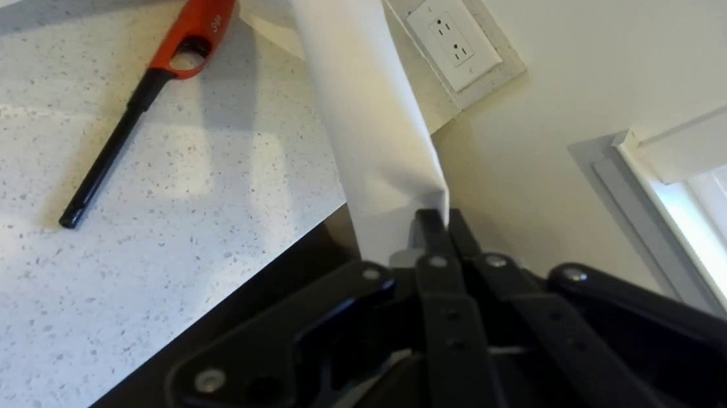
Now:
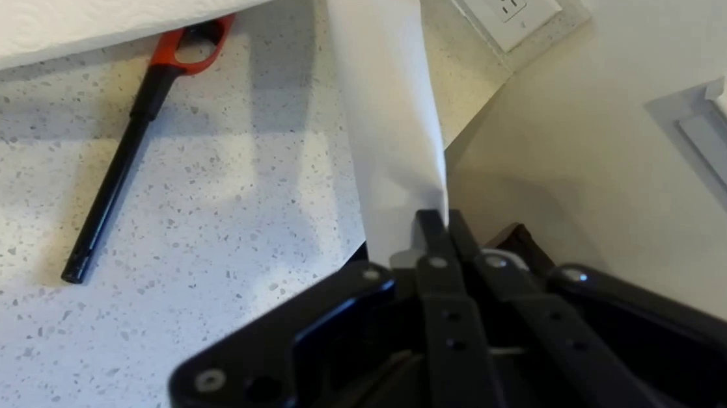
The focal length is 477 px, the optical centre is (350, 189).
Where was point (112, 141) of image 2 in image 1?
[111, 123]
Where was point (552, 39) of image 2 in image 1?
[495, 85]
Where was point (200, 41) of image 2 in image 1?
[191, 54]
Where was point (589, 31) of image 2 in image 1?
[525, 81]
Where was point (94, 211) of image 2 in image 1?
[90, 175]
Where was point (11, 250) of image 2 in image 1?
[22, 196]
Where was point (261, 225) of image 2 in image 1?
[223, 206]
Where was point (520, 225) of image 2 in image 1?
hidden
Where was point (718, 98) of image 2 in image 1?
[619, 146]
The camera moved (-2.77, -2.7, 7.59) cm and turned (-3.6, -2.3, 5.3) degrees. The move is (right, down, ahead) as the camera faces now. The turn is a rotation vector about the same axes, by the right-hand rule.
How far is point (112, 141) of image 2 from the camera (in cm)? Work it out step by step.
In image 1: (111, 123)
Lens distortion: small
Corrected for the turn = (111, 123) rotated by (3.6, 2.3, -5.3) degrees = (126, 115)
Disparity in y = 115 − 141 = -26 px
Pixels from centre = 115 − 189 = -74 px
Depth = (focal length × move down − pixels from centre × move ahead) / disparity = (477 × (-2.7) − (-74) × 7.59) / (-26) = (-1287.9 − (-561.66)) / (-26) = -726.24 / (-26) = 27.9 cm
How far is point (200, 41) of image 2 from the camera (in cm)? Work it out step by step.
In image 1: (191, 54)
Lens distortion: small
Corrected for the turn = (191, 54) rotated by (3.6, 2.3, -5.3) degrees = (196, 38)
Disparity in x = 196 − 200 = -4 px, too small to triangulate
Depth by eye ≈ 33.9 cm
